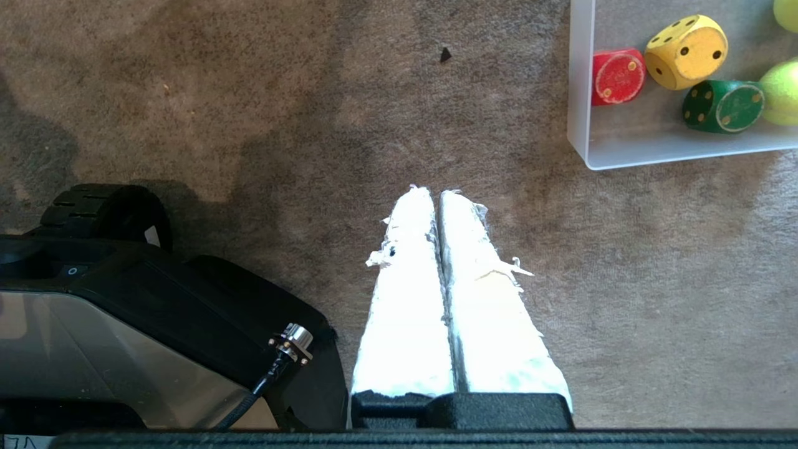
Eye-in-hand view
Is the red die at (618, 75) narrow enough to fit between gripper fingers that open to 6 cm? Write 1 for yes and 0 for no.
1
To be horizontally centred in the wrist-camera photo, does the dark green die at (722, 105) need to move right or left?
left
